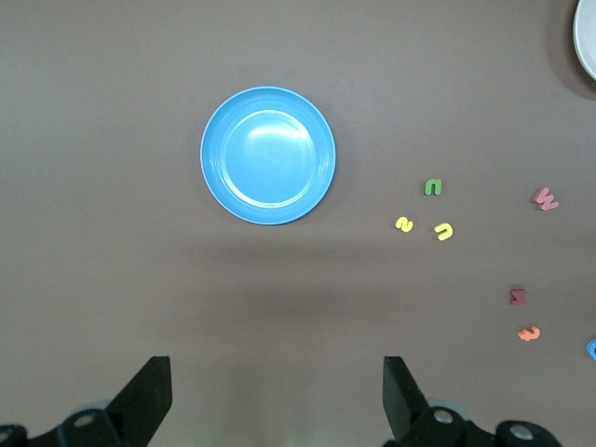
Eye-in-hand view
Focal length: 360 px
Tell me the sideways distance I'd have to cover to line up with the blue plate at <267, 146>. 1.6 inches to the left
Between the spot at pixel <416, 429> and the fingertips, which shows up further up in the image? the fingertips
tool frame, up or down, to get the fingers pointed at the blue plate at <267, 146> up
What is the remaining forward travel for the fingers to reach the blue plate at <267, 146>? 15.3 inches
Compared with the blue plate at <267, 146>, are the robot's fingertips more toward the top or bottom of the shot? bottom
